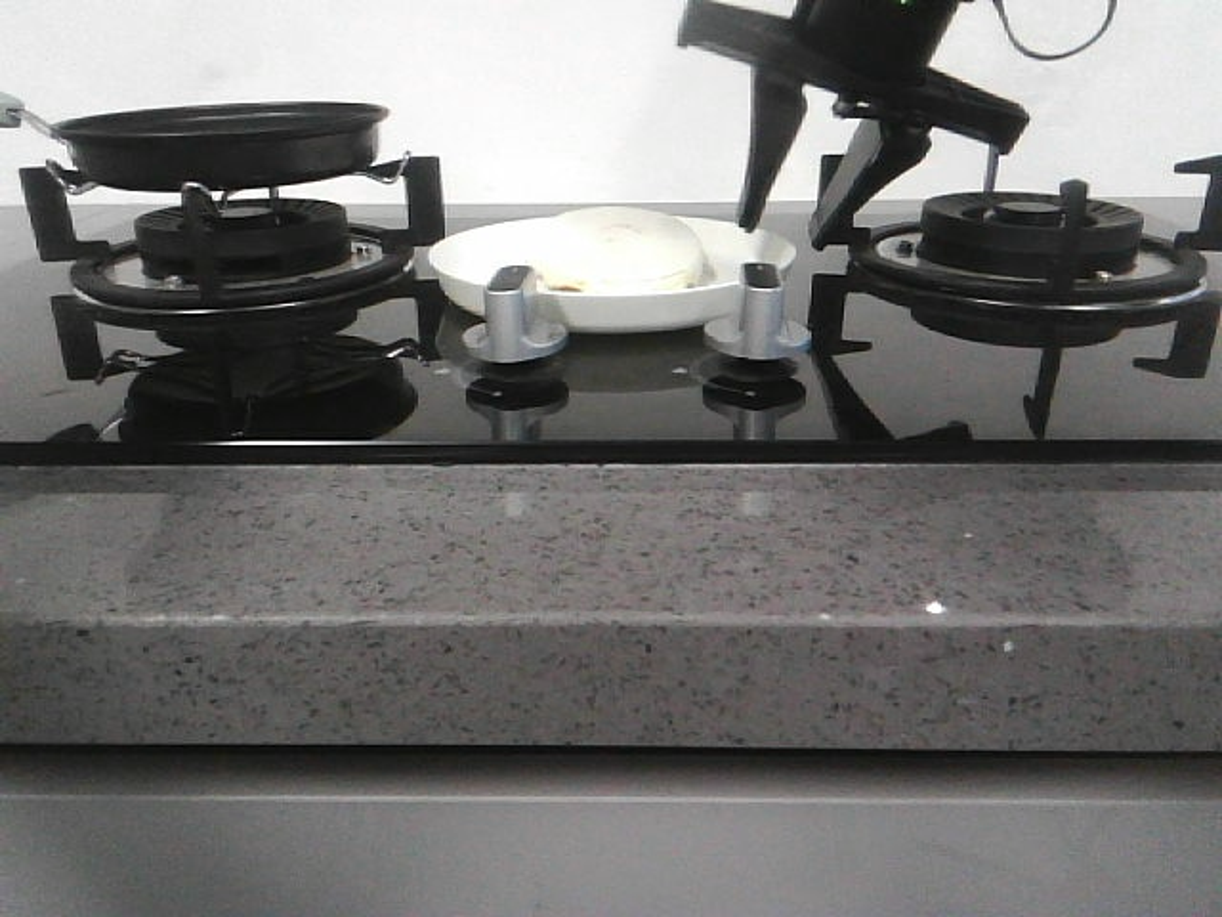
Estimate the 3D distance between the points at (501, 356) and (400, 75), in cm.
50.1
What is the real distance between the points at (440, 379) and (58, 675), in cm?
61.9
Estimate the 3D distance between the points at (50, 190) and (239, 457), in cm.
29.0
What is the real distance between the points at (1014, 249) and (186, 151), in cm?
40.0
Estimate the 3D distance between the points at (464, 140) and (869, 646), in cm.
64.6
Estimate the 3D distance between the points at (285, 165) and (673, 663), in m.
0.329
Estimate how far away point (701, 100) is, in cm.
75.3
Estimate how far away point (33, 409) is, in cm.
87.1
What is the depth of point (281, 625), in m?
0.233
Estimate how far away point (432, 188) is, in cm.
52.7
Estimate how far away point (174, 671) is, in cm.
23.9
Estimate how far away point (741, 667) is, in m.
0.235
